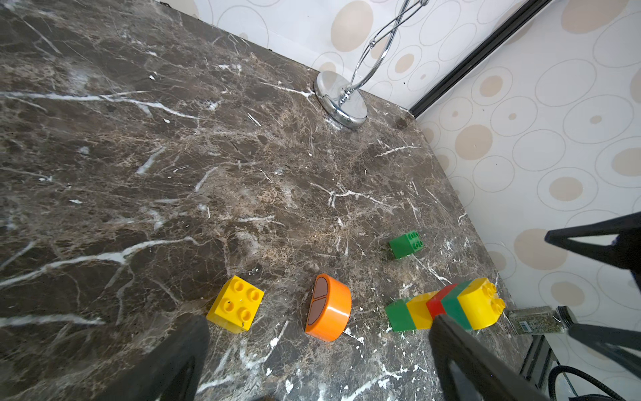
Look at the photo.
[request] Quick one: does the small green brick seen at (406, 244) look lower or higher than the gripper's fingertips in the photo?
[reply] Higher
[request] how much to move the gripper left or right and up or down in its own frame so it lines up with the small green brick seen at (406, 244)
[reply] Right 14.9 cm, down 14.3 cm
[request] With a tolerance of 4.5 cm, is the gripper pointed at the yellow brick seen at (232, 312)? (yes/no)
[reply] No
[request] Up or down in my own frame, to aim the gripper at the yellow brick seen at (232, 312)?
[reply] Down
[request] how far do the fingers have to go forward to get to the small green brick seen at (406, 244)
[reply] About 24.4 cm
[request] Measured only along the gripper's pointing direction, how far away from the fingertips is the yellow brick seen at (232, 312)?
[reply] About 6.3 cm
